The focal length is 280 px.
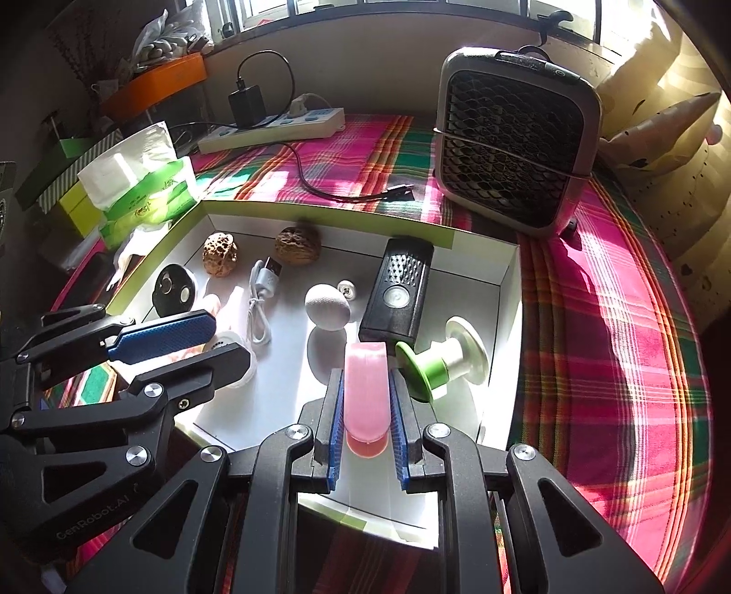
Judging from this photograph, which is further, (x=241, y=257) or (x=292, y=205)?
(x=241, y=257)

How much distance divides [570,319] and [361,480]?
0.154 meters

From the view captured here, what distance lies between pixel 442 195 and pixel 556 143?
0.374 feet

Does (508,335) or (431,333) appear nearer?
(508,335)

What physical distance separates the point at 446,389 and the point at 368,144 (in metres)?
0.300

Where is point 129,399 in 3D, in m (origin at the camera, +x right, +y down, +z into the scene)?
(-0.080, 0.032, 0.068)

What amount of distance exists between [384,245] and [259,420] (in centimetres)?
12.4

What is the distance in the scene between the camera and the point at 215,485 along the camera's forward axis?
0.175ft

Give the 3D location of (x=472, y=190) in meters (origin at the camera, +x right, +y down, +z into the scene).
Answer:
(0.079, -0.084, 0.181)

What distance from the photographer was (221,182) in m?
0.288

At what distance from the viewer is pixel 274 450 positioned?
6.9cm

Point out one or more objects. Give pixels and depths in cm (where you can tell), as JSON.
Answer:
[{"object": "pink tube", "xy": [366, 389], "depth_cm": 10.2}, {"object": "orange box", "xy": [158, 87]}, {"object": "grey fan heater", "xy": [516, 151], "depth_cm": 14.1}, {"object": "green-and-white spool", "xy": [439, 361], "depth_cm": 10.9}]

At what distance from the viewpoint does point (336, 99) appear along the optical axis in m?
0.421

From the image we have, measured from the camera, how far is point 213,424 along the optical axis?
12.5 centimetres

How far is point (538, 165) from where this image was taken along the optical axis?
0.443 feet

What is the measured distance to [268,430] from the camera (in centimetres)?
12.3

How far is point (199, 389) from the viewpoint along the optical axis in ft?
0.295

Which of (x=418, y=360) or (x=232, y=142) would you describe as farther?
(x=232, y=142)
